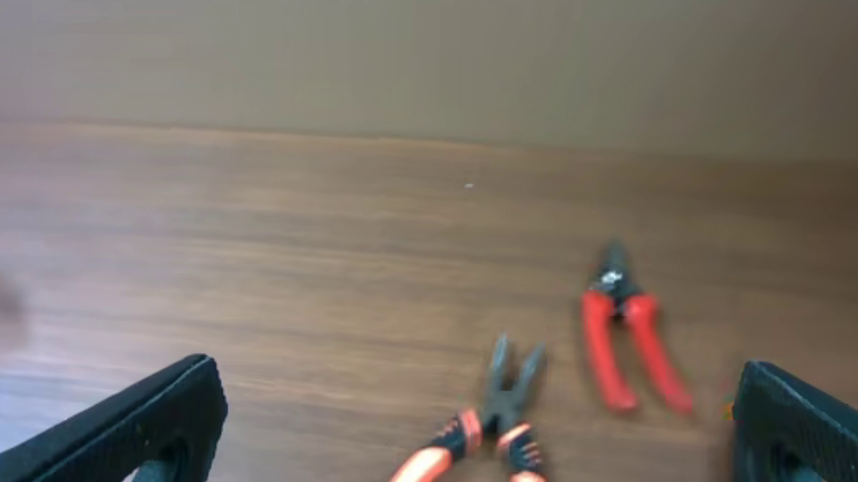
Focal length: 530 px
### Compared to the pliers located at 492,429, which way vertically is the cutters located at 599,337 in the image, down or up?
Up.

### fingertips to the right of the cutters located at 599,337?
No.

